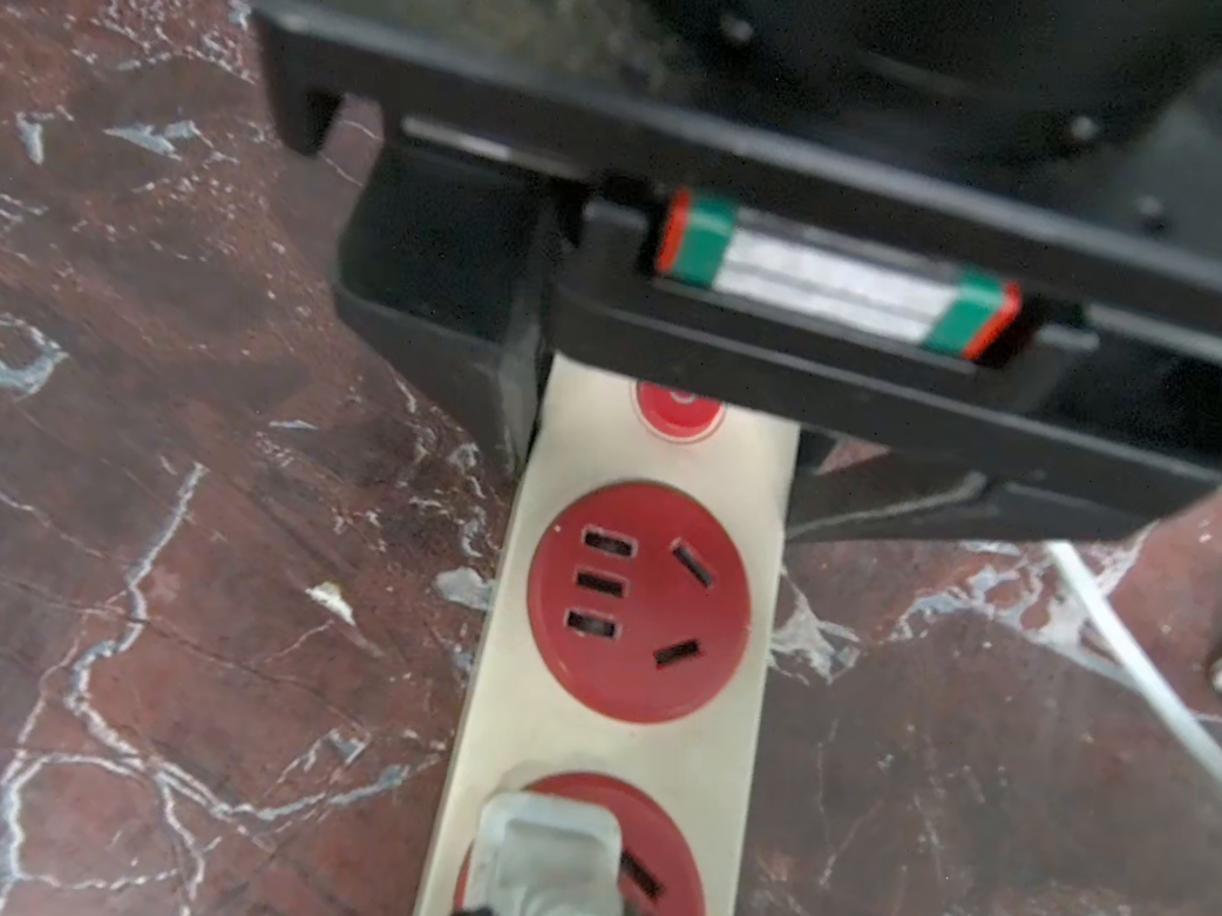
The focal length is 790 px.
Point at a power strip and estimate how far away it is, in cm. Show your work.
Position in the image: (534, 735)
Edge pixels: (466, 707), (751, 777)
Size in the image = √((751 − 466)² + (777 − 707)²) = 293 px
Real size ≈ 4.2 cm
Depth = focal length × real size ÷ size in the image = 790 × 4.2 ÷ 293 = 11.3 cm
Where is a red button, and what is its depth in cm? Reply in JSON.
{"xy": [666, 418], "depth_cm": 13.6}
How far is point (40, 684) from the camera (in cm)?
13.4
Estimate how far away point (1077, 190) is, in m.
0.062
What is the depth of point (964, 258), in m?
0.063
